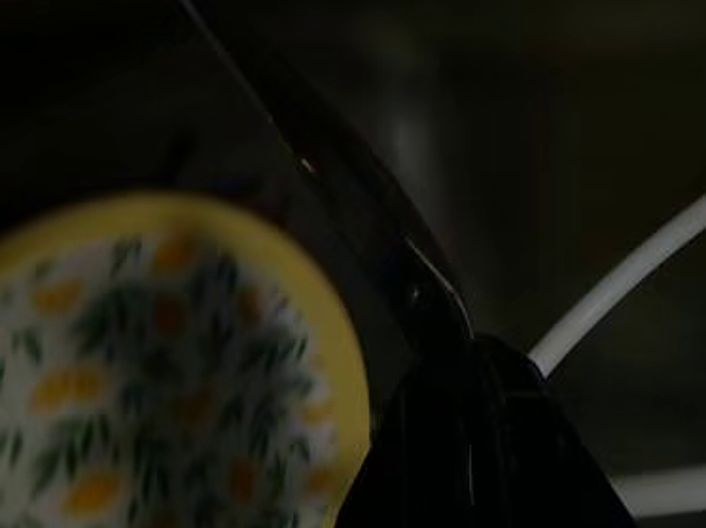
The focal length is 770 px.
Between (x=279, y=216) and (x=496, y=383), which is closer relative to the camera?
(x=496, y=383)

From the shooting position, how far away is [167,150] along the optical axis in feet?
0.942

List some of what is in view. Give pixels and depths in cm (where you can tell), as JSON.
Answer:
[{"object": "thin metal utensil", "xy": [300, 158]}, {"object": "yellow patterned plate", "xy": [78, 451], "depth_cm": 25.7}]

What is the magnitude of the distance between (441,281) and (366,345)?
0.739 feet

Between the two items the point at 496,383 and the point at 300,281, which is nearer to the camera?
the point at 496,383

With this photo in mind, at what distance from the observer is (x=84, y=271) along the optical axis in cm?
25.4

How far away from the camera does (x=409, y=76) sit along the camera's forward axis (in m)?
0.299

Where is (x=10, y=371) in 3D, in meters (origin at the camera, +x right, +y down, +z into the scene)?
(-0.106, 0.033, 0.245)

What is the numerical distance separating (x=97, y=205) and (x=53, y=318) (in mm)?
39

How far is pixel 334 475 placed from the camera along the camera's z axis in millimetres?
318

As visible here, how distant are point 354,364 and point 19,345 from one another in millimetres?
126

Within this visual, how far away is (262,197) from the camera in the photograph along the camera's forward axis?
0.304 metres

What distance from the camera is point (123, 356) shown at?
0.264 meters

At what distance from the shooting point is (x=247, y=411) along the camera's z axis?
0.958 feet

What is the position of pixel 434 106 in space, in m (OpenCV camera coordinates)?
(0.033, -0.064, 0.305)

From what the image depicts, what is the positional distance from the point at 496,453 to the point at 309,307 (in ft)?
0.706

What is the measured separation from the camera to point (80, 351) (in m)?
0.256
